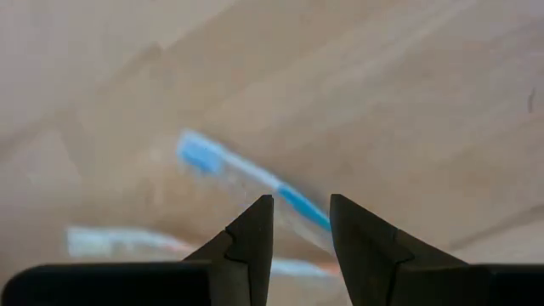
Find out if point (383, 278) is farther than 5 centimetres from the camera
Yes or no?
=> Yes
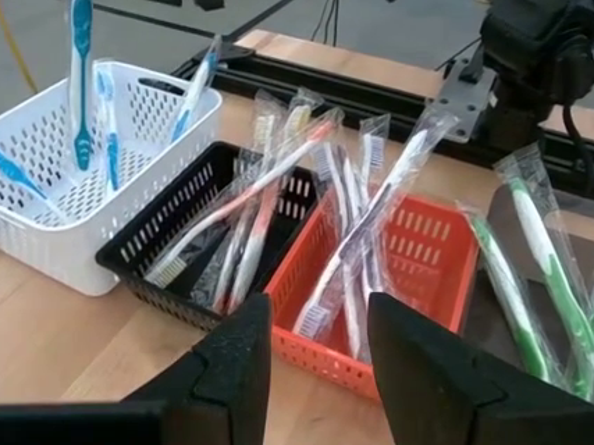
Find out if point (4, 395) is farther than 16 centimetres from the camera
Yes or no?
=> Yes
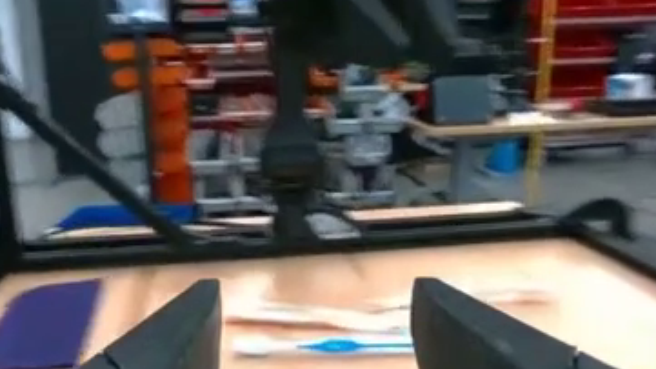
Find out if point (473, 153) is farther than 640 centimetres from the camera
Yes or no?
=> No
